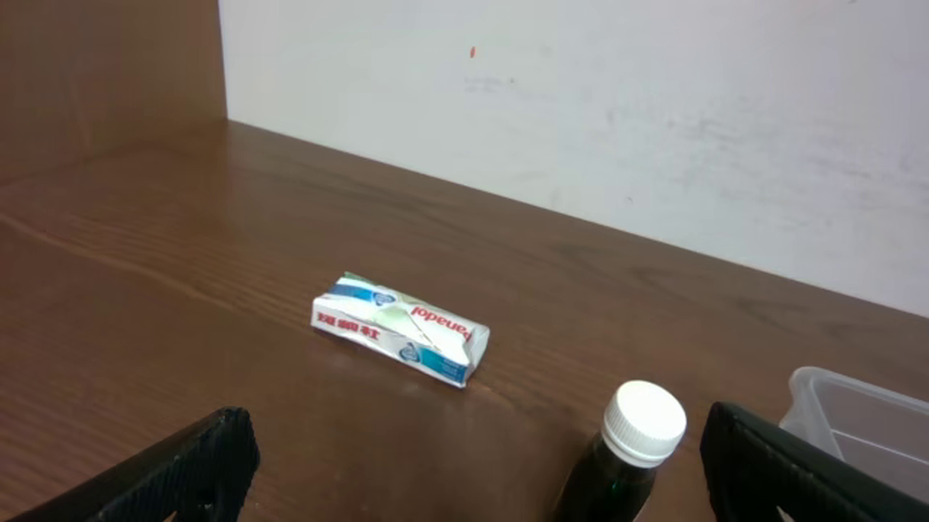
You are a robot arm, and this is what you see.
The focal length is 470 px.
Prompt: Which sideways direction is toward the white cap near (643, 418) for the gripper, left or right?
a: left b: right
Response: b

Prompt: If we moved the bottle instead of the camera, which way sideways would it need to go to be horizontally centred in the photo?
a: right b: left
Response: b

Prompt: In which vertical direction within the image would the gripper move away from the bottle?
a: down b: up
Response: b

